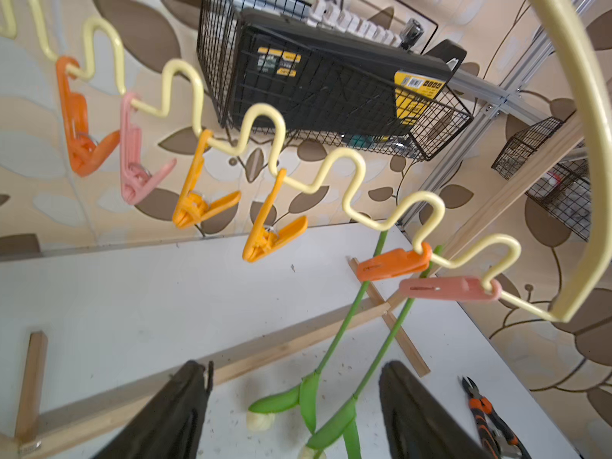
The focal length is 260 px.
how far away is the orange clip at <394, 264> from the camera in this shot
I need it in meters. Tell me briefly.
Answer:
Looking through the camera, the orange clip at <394, 264> is about 0.180 metres away.
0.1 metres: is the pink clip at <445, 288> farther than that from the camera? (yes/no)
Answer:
yes
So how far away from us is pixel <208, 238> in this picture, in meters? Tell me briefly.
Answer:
The camera sees pixel <208, 238> at a depth of 0.573 metres.
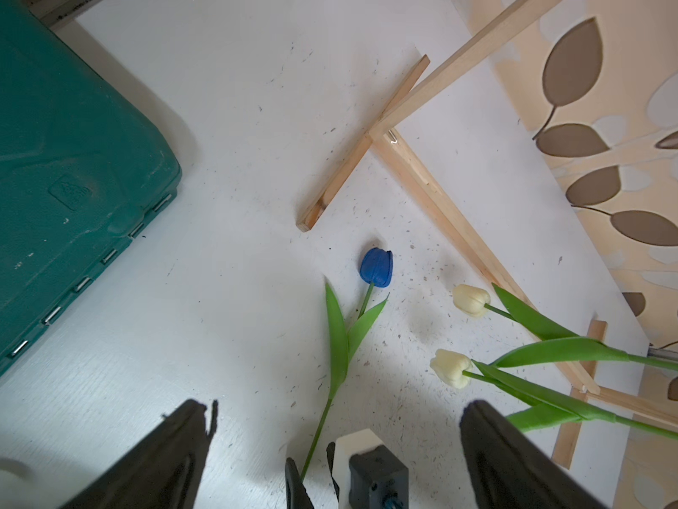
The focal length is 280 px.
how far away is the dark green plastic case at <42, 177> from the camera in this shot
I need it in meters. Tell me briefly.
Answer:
Looking through the camera, the dark green plastic case at <42, 177> is about 0.175 metres away.
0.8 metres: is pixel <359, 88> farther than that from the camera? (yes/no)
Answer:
no
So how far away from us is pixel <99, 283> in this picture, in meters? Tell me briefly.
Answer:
The camera sees pixel <99, 283> at a depth of 0.226 metres.
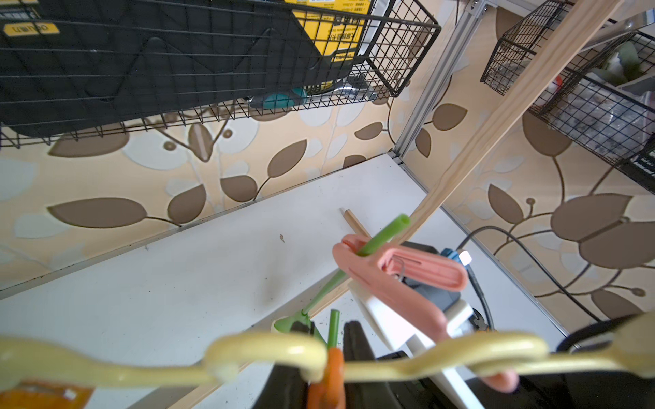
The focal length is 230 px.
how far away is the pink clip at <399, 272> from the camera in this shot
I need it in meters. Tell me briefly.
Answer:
Looking through the camera, the pink clip at <399, 272> is about 0.124 metres away.
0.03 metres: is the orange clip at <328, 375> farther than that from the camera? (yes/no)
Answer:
yes
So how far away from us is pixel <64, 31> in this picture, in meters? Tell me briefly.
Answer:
The camera sees pixel <64, 31> at a depth of 0.110 metres.
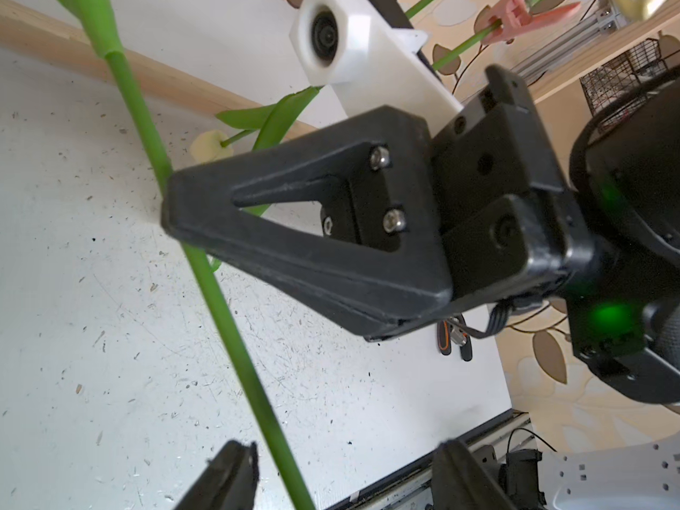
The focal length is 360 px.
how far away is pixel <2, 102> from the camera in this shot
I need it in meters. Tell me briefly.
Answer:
Looking through the camera, pixel <2, 102> is about 0.299 metres away.
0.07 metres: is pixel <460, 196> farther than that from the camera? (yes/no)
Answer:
yes
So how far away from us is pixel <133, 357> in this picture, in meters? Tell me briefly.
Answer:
The camera sees pixel <133, 357> at a depth of 0.309 metres.
